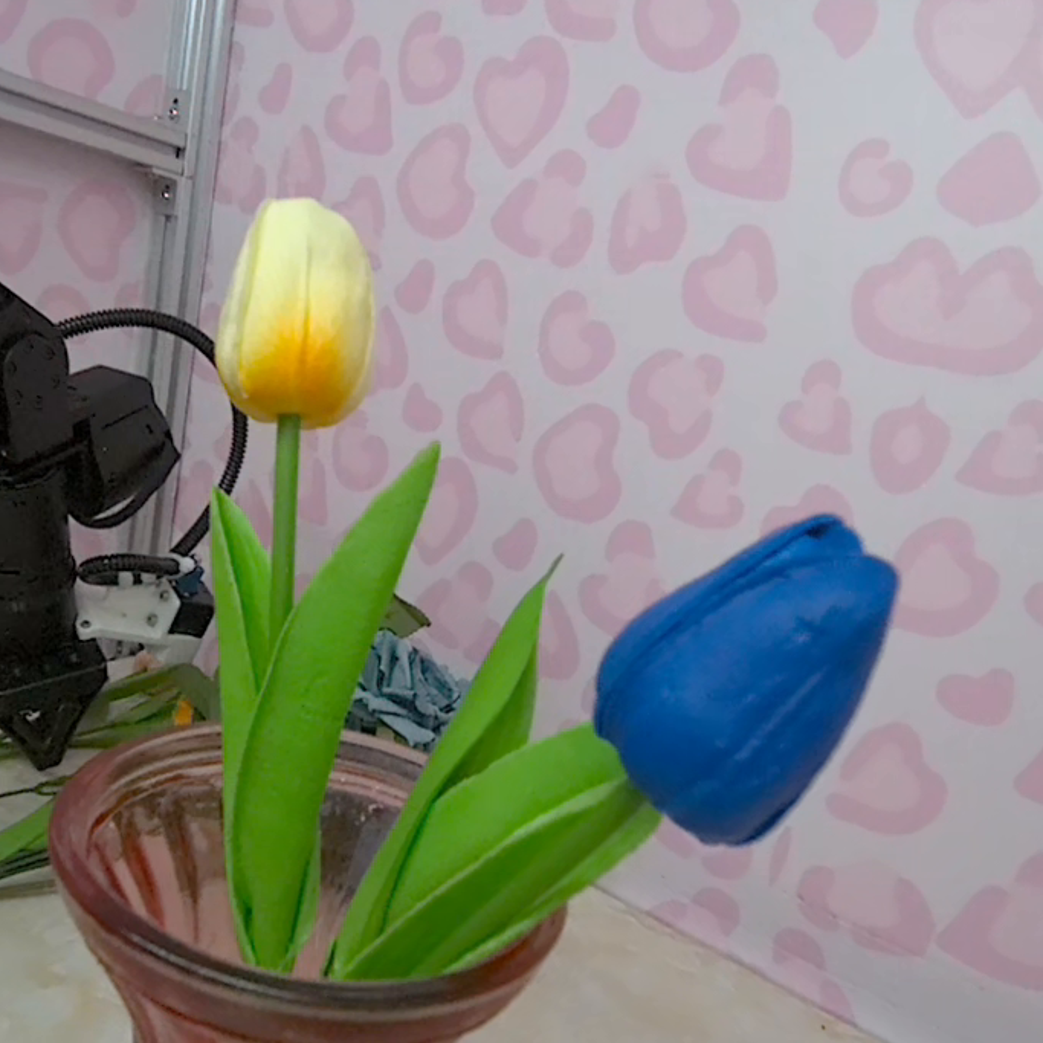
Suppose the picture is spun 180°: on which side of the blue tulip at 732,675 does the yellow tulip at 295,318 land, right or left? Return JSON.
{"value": "right"}

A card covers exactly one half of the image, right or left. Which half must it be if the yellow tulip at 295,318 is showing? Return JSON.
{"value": "right"}

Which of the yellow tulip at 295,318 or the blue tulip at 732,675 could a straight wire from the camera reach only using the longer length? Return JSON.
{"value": "the yellow tulip"}

